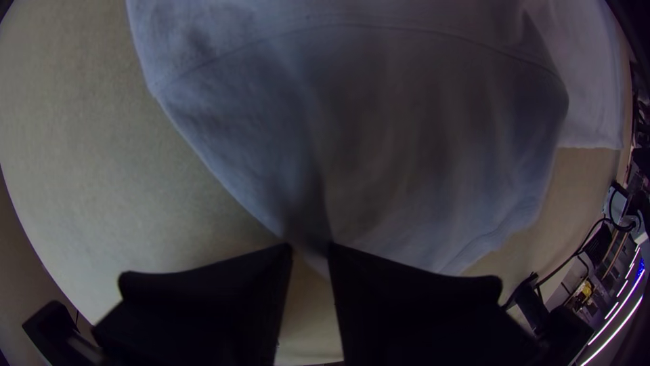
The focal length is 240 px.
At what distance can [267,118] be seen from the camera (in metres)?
0.089

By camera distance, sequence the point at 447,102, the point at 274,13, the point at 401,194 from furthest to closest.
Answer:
the point at 401,194 > the point at 447,102 > the point at 274,13

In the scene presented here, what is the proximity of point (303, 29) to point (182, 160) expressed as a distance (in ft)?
0.246

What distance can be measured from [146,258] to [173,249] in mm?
28

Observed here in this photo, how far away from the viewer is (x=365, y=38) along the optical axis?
7.7 cm

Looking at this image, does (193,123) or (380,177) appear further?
(380,177)

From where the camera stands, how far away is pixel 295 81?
0.084 meters

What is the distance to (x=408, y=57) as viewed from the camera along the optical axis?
0.081 metres

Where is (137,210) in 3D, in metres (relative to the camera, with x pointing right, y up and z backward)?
(-0.094, -0.013, -0.102)

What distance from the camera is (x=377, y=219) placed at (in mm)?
116

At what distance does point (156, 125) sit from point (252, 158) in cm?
4.8

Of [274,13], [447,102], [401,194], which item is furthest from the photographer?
[401,194]

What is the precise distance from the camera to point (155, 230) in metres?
0.108

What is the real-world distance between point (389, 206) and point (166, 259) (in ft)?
0.431

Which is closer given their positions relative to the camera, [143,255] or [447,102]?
[447,102]

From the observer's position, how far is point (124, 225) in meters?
0.106

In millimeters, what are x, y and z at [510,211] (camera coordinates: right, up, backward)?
(143, -18, -120)

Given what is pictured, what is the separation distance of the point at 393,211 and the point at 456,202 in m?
0.042

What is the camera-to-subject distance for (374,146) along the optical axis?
9.9 centimetres

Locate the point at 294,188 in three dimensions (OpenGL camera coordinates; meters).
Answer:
(-0.007, -0.001, -0.102)

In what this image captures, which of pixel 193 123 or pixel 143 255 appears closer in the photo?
pixel 193 123

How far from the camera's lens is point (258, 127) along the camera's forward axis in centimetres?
9.0

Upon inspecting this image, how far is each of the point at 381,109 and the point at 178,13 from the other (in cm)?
9.6
